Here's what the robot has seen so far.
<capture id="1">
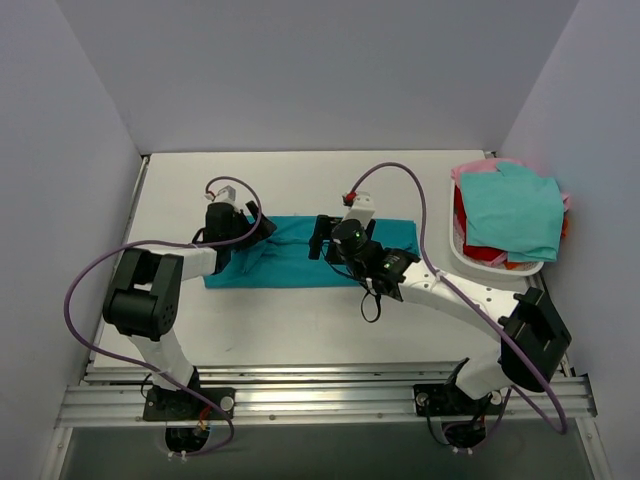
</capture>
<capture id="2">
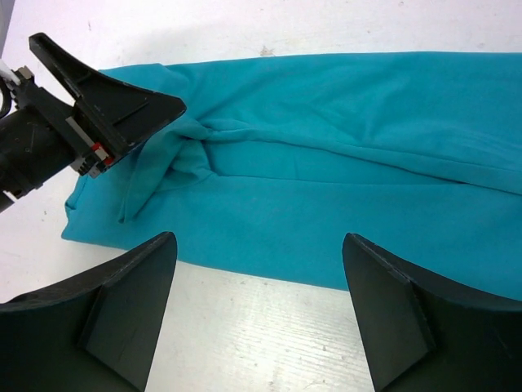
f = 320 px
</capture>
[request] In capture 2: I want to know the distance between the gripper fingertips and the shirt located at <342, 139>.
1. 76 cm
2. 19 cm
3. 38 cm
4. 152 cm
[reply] 2
